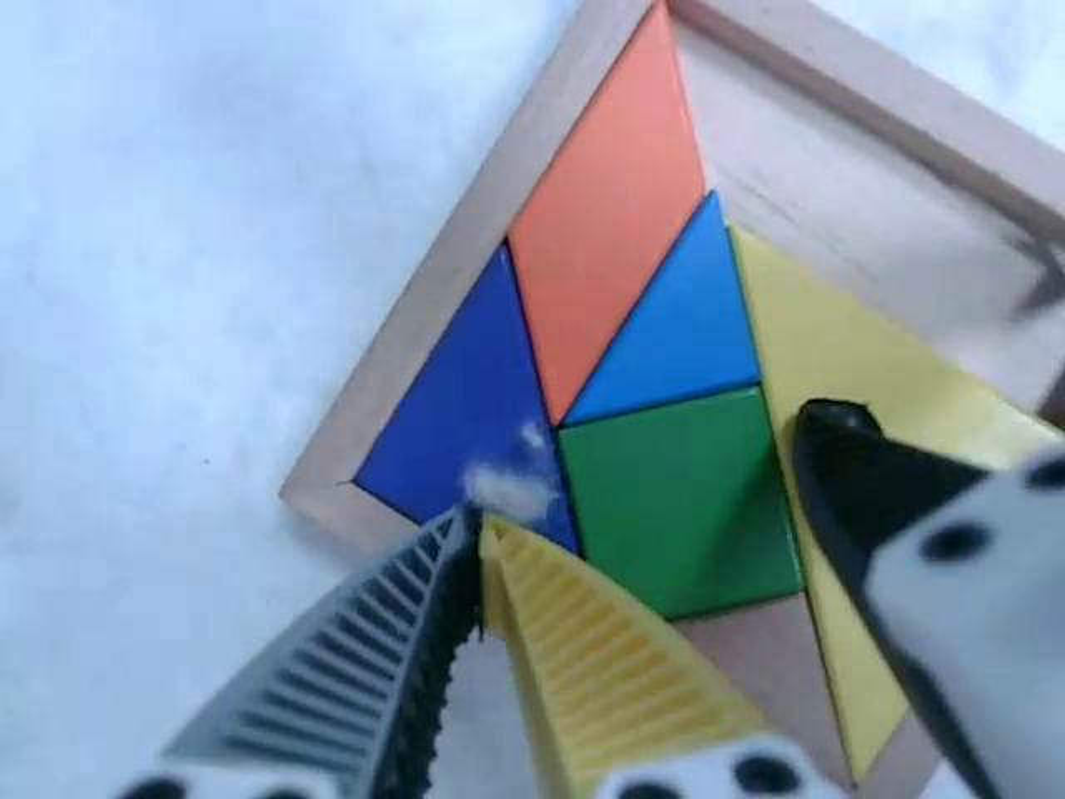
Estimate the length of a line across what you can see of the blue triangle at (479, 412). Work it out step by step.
Physical span ≈ 3.1 cm
Endpoints: (378, 436), (540, 398)
Span in the image = sqrt((540 - 378)^2 + (436 - 398)^2) = 166 px
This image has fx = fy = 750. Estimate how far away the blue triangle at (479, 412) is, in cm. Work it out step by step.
Distance = focal length * physical span / span in the image = 750 * 3.1 / 166 = 14.0 cm
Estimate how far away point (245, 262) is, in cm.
14.3
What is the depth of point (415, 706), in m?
0.089
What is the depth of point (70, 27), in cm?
14.8
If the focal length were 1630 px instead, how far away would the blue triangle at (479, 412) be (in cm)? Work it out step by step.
Distance = focal length * physical span / span in the image = 1630 * 3.1 / 166 = 30.4 cm
